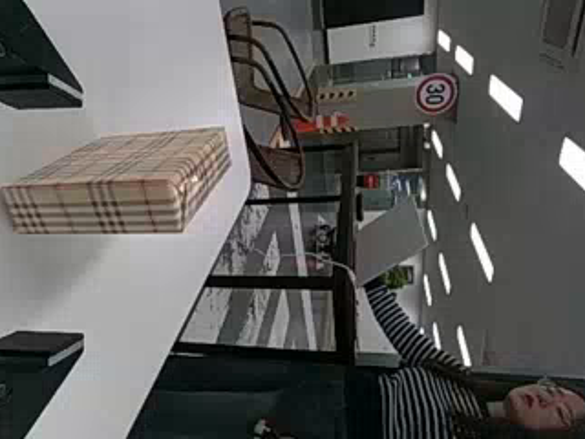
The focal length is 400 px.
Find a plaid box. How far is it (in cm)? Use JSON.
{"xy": [132, 185], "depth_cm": 20.2}
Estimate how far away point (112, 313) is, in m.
0.322
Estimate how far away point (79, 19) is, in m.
0.293
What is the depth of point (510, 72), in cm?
465.5
